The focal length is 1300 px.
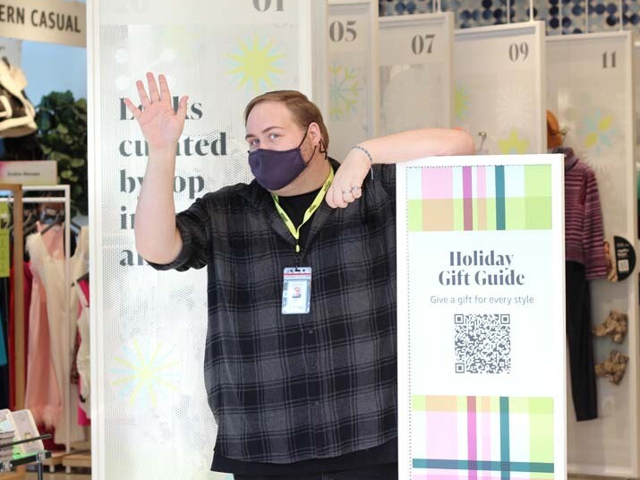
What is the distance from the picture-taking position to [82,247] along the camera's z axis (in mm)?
8065

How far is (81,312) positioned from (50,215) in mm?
707

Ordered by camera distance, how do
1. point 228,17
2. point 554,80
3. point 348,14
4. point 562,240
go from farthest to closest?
1. point 554,80
2. point 348,14
3. point 228,17
4. point 562,240

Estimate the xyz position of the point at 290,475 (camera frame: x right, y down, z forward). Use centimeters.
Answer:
(-7, 56, 311)

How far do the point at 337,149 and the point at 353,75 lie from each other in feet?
1.17

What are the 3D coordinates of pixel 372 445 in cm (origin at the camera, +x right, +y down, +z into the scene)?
(13, 49, 311)

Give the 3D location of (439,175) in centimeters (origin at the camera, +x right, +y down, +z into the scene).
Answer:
(28, -15, 305)

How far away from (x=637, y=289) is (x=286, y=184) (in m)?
4.72

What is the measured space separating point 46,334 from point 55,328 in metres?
0.11

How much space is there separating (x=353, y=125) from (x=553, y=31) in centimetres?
502

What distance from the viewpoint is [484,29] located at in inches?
272

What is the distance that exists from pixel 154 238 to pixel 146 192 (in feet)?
0.37

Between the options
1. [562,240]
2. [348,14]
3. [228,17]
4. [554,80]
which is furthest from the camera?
[554,80]

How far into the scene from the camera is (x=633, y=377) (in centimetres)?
728

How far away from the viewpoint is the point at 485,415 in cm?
298

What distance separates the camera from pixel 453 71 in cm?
652

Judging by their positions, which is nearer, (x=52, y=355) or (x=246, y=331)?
(x=246, y=331)

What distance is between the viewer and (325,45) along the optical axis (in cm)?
467

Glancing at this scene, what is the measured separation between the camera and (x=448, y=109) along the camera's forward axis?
6.36 m

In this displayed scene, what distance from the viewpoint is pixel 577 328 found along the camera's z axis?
732cm

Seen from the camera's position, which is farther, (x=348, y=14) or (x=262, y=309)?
(x=348, y=14)

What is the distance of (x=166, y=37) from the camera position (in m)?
4.21
